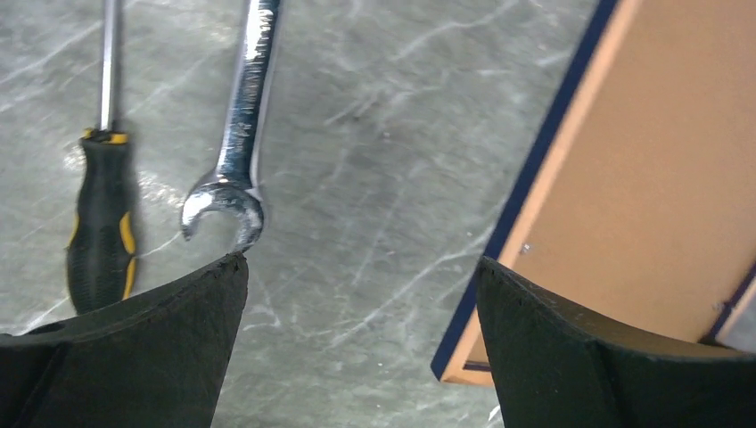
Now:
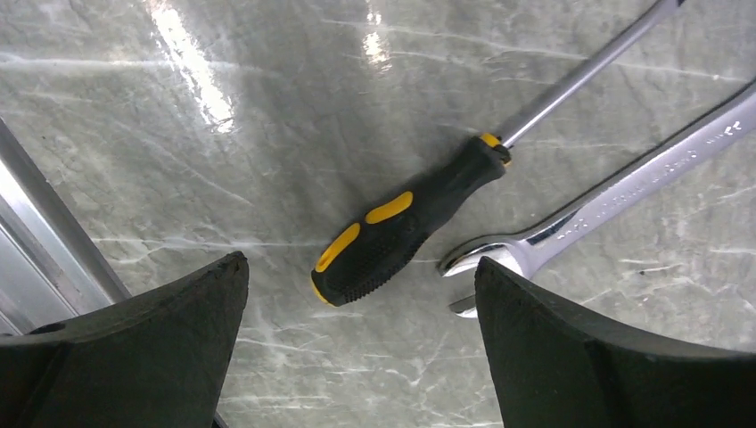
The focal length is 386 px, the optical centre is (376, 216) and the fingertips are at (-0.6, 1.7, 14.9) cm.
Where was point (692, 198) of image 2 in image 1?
[324, 37]
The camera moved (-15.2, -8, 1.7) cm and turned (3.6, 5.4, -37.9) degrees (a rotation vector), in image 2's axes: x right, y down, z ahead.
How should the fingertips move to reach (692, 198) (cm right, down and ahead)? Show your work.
Match in image 1: (324, 37)
Lens distortion: small
With the camera's turn undone = (324, 37) rotated by (-3.6, -5.4, 37.9) degrees = (402, 58)
Disparity in x = 402 − 692 = -290 px
Pixels from centre = 402 − 376 = 26 px
Depth = (focal length × move right − pixels from centre × move ahead) ÷ disparity = (386 × (-15.2) − 26 × 1.7) ÷ (-290) = (-5867.2 − 44.2) ÷ (-290) = -5911.4 ÷ (-290) = 20.4 cm
Right of the camera ≈ 16.9 cm
Down from the camera ≈ -1.0 cm
Offset = (right, down, depth) − fingertips = (16.9, -1.0, 20.4) − (-0.6, 1.7, 14.9) = (17.5, -2.7, 5.5) cm
Is that point where the fingertips would close? no
